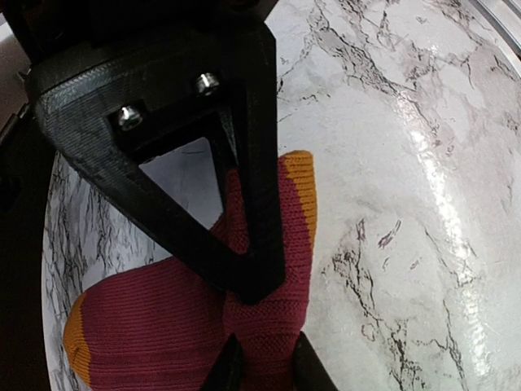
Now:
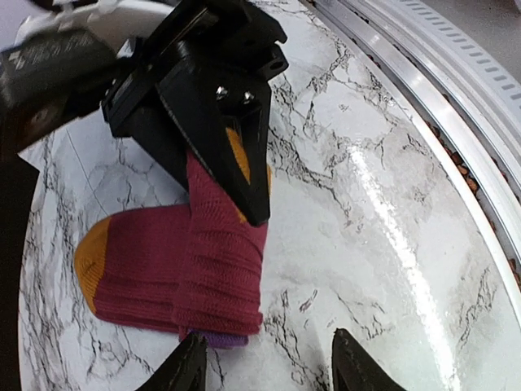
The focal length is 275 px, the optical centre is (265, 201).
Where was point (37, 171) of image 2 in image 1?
hidden
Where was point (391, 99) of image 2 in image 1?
[472, 18]
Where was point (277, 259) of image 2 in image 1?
[352, 180]
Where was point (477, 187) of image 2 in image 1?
out of view
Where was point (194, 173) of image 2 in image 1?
moved
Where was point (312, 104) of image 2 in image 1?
[385, 14]
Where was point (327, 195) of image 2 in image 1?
[411, 108]
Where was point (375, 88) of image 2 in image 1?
[454, 5]
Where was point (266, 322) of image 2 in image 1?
[336, 258]
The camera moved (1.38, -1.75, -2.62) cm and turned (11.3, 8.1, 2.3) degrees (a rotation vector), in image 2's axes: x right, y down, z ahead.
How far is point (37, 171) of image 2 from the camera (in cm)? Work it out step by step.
Match in image 1: hidden, so can't triangulate
Depth by eye ≈ 22.9 cm
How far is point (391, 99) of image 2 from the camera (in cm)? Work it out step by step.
Match in image 1: (472, 18)
Lens distortion: too large to triangulate
Depth by eye ≈ 16.2 cm
